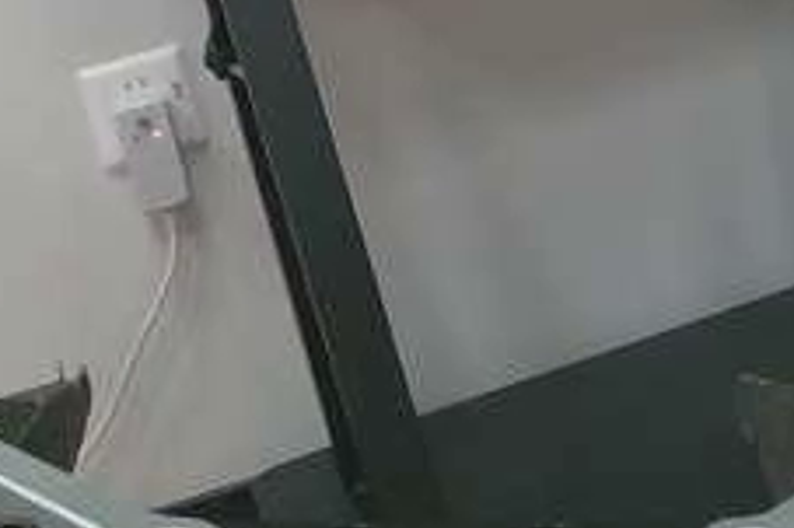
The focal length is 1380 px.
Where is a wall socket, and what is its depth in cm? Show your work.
Location: (113, 89)
Edges: (89, 122), (189, 90)
Span in pixels = √((189 - 89)² + (122 - 90)²) = 105 px
Real span ≈ 8.4 cm
Distance from the camera = focal length × real span / span in pixels = 1380 × 8.4 / 105 = 110.4 cm
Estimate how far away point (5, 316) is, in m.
1.118
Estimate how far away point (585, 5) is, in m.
1.165
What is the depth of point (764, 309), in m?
1.167
